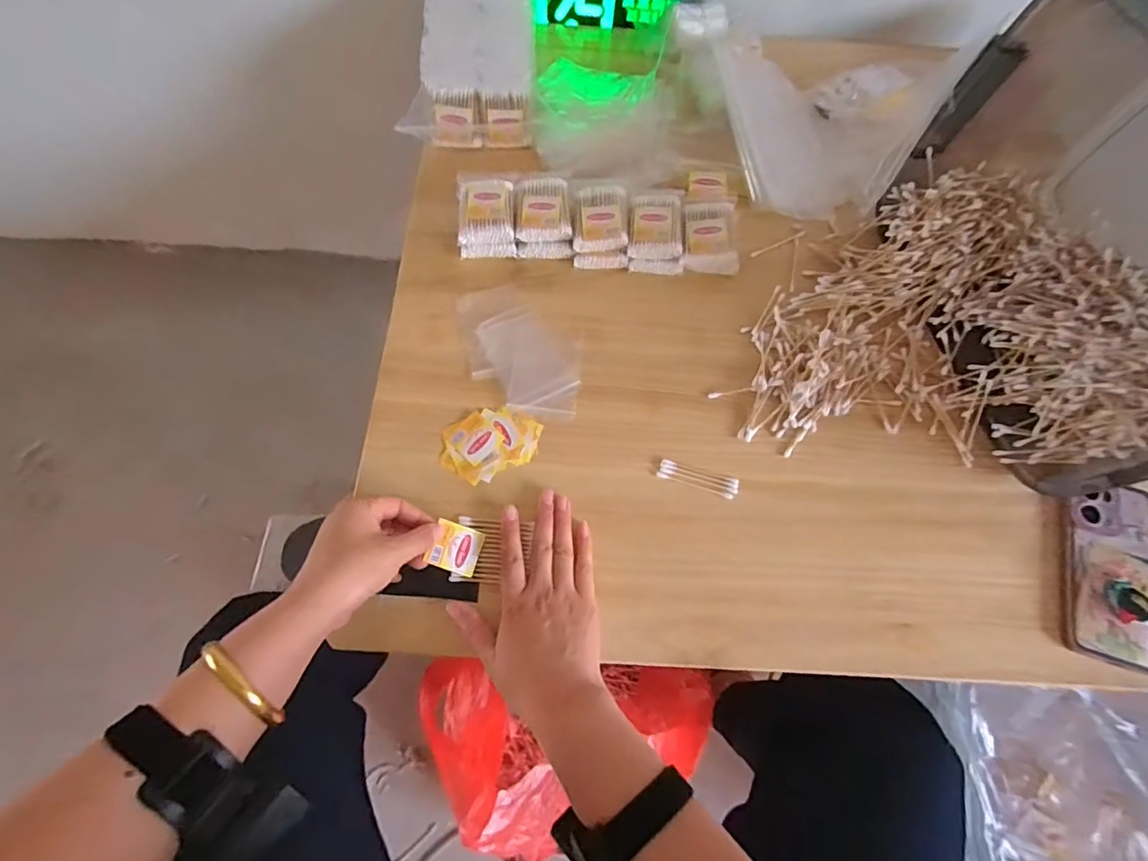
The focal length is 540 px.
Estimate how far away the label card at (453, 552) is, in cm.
45.8
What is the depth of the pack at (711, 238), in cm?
56.9
